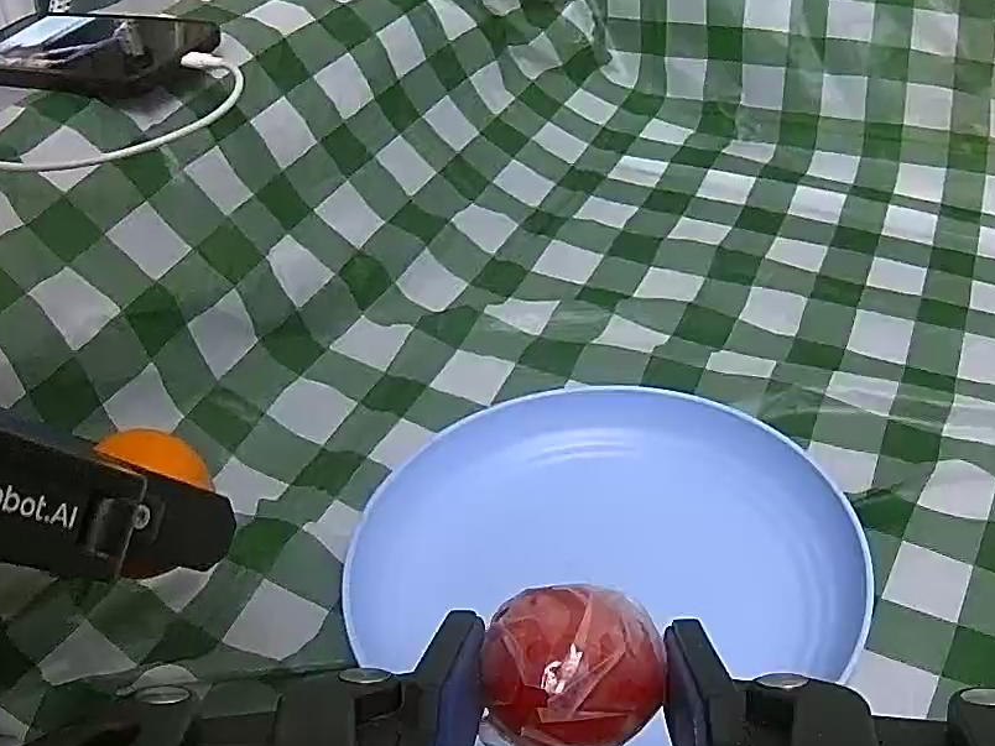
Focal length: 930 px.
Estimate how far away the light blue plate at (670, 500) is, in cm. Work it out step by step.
True size ~ 20.0 cm
Edges: (357, 527), (862, 535)
Apparent size = sqrt((862 - 357)**2 + (535 - 527)**2) = 505 px
Depth = focal length * true size / apparent size = 930 * 20.0 / 505 = 36.8 cm
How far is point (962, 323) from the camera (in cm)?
48.4
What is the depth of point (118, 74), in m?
0.392
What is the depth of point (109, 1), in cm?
82.3
